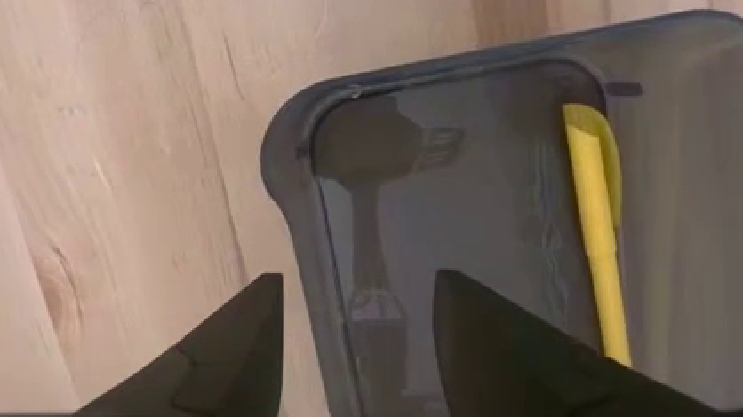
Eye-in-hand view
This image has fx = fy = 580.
1. Check whether the yellow marker lies right of the TCP. (yes/no)
yes
2. Along the approach direction, how far is the yellow marker past the fingertips?
The along-axis distance from the fingertips to the yellow marker works out to 11.6 centimetres.
